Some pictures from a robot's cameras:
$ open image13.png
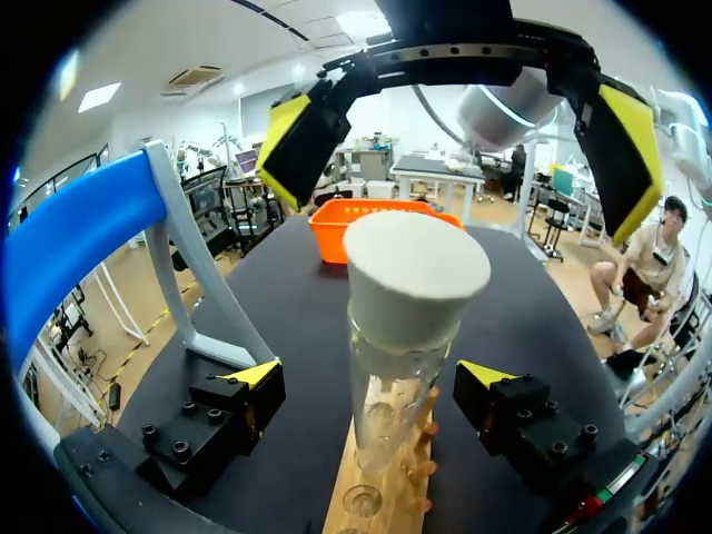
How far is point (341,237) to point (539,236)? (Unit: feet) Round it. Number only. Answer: 10
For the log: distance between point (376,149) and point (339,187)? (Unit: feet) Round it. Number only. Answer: 3
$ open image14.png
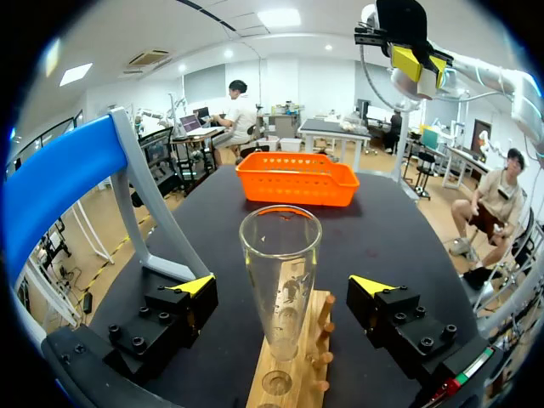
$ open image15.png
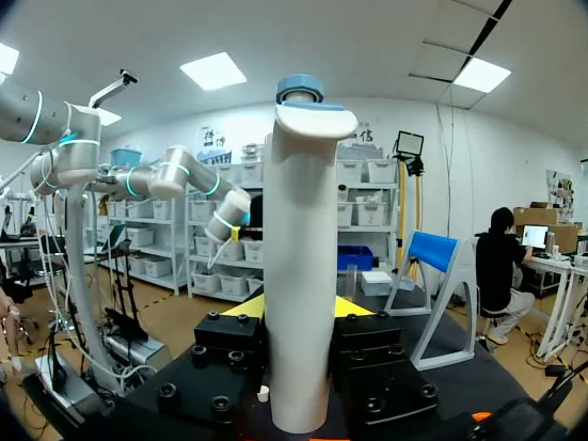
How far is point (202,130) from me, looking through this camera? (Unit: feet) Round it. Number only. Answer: 10
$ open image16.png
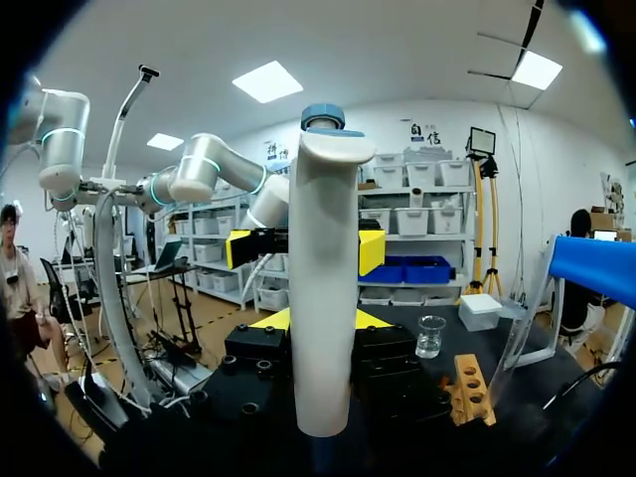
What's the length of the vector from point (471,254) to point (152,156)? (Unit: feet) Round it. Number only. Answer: 19
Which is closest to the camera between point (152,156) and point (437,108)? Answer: point (437,108)
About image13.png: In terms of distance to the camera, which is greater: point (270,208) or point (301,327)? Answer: point (270,208)
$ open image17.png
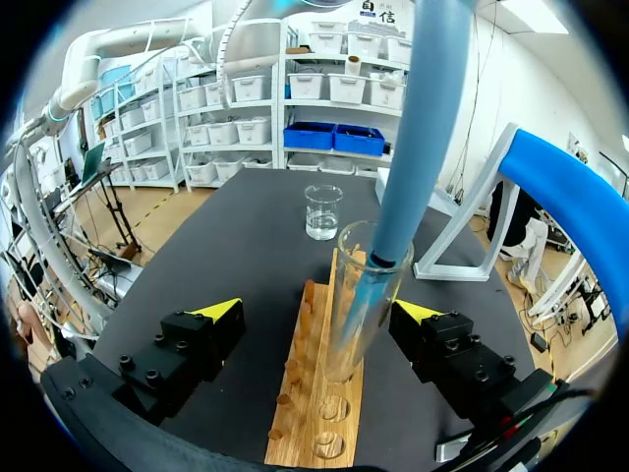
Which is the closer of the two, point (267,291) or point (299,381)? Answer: point (299,381)
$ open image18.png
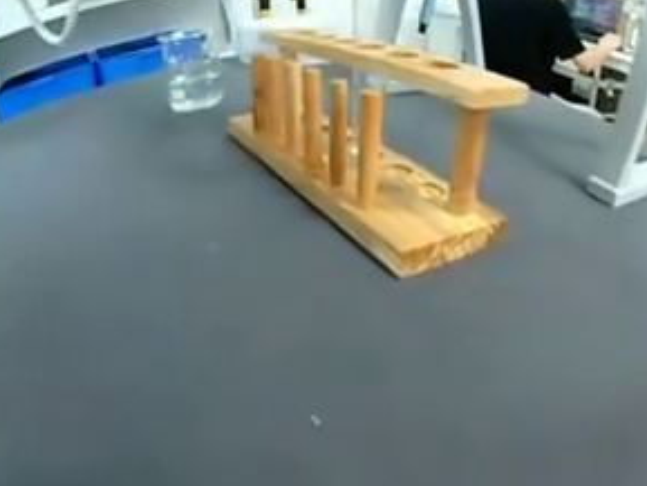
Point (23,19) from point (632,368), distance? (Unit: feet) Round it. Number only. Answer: 7
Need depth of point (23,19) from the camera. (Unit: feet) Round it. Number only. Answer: 5
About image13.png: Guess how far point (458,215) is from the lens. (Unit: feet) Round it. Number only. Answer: 10
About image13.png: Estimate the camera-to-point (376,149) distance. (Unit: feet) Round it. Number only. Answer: 11
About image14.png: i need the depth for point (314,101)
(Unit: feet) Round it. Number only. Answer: 14
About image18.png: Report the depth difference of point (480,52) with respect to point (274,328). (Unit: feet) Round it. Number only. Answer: 1
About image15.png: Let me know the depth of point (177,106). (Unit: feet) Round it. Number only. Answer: 9
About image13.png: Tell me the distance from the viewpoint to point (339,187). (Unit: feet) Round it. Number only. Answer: 11
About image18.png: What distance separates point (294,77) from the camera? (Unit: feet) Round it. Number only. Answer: 1
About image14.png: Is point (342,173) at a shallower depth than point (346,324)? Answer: nope
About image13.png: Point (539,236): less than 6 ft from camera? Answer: nope
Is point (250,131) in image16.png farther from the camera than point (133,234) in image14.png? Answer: yep
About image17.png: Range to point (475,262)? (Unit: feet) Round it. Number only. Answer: 1
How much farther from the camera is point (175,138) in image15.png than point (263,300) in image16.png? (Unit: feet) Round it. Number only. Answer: 3
